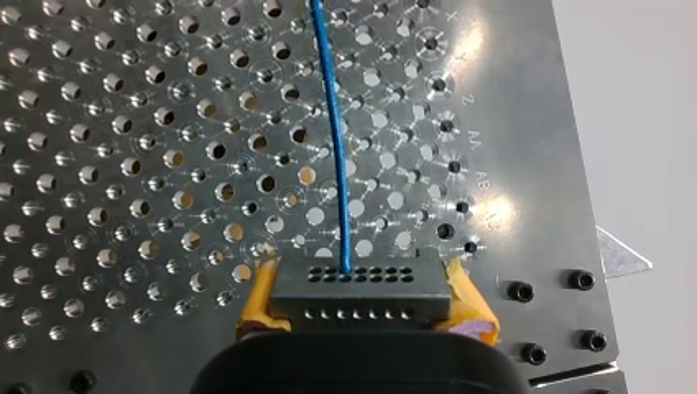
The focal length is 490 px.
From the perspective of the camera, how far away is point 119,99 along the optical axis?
233 mm

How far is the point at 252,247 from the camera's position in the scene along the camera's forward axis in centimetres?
23.6

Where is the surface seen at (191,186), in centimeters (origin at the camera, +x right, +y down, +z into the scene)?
(-7.5, -1.2, 23.4)

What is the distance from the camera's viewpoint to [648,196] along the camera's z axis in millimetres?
258

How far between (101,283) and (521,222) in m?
0.202

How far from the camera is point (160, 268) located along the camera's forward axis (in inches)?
9.23

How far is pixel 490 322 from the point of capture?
4.45 inches

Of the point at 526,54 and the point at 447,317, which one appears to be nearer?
the point at 447,317

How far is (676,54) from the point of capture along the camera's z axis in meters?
0.255

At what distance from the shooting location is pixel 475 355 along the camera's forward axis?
79 millimetres

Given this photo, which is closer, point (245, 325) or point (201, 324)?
point (245, 325)

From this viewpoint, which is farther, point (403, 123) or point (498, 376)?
point (403, 123)

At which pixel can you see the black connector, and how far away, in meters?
(362, 291), 0.113 meters

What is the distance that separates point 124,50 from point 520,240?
0.684 feet

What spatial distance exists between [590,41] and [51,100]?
0.869ft

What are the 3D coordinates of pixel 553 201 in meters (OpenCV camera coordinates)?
(0.098, -0.005, 0.240)

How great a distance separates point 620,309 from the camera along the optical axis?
0.851ft
